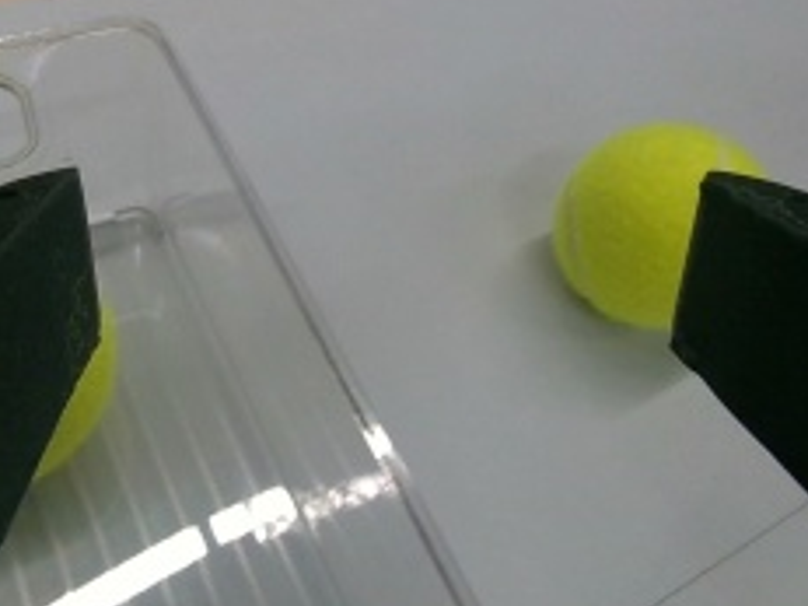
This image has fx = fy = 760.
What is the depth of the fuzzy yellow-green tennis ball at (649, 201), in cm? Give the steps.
Real size ≈ 6.1 cm
Edge pixels: (588, 300), (696, 128)
Size in pixels = √((696 − 588)² + (300 − 128)²) = 203 px
Depth = focal length × real size / size in pixels = 760 × 6.1 / 203 = 22.8 cm
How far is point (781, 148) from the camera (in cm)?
33.1
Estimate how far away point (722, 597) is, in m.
0.215
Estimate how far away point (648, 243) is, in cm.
22.0
